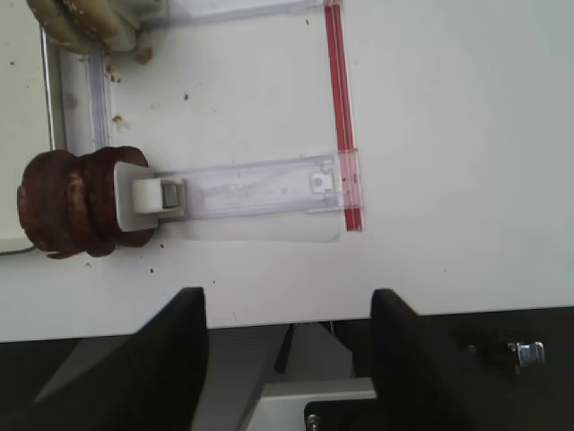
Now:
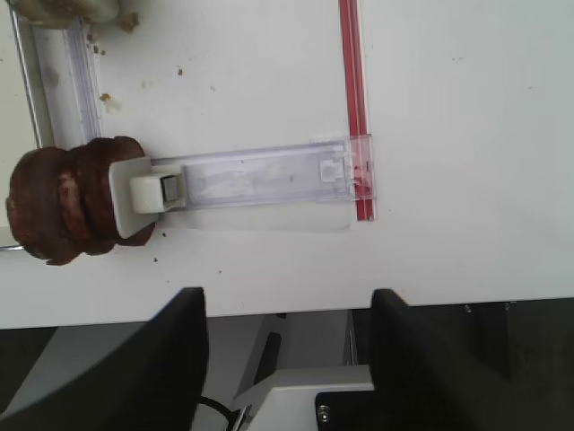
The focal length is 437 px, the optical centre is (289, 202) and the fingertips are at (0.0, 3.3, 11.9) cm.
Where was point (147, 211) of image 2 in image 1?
[147, 211]
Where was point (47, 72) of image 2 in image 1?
[68, 98]
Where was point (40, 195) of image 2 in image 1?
[49, 188]
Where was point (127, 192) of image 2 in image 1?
[129, 192]
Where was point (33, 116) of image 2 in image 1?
[51, 131]
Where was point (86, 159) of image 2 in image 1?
[94, 163]
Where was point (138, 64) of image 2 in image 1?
[149, 90]
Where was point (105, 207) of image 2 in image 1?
[107, 202]
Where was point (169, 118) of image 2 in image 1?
[173, 136]
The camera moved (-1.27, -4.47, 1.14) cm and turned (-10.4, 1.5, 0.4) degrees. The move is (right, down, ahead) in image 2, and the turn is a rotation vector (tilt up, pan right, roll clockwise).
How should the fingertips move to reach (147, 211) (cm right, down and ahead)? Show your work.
Same point in image 1: (147, 211)
Lens distortion: small
Corrected for the turn = (147, 211) rotated by (10.4, -1.5, -0.4) degrees = (132, 132)
Disparity in y = 132 - 211 = -79 px
Pixels from centre = 132 - 202 = -70 px
Depth = (focal length × move down - pixels from centre × move ahead) / disparity = (437 × (-4.47) - (-70) × 1.14) / (-79) = (-1953.39 - (-79.8)) / (-79) = -1873.59 / (-79) = 23.7 cm
Right of the camera = (x - centre x) × depth / focal length = (147 - 289) × 23.7 / 437 = -7.7 cm
Down from the camera = (y - centre y) × depth / focal length = (211 - 202) × 23.7 / 437 = 0.5 cm
Offset = (right, down, depth) - fingertips = (-7.7, 0.5, 23.7) - (0.0, 3.3, 11.9) = (-7.7, -2.8, 11.8) cm
If I closed now, would that point be between the fingertips? no
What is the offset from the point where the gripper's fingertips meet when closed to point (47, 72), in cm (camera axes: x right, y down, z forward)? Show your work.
Same point in image 1: (68, 98)
Lens distortion: small
Corrected for the turn = (68, 98) rotated by (10.4, -1.5, -0.4) degrees = (38, 9)
Disparity in y = 9 - 72 = -63 px
Pixels from centre = 9 - 202 = -193 px
Depth = (focal length × move down - pixels from centre × move ahead) / disparity = (437 × (-4.47) - (-193) × 1.14) / (-63) = (-1953.39 - (-220.02)) / (-63) = -1733.37 / (-63) = 27.5 cm
Right of the camera ≈ -15.1 cm
Down from the camera ≈ -8.1 cm
Offset = (right, down, depth) - fingertips = (-15.1, -8.1, 27.5) - (0.0, 3.3, 11.9) = (-15.1, -11.4, 15.6) cm
If I closed now, would that point be between the fingertips? no
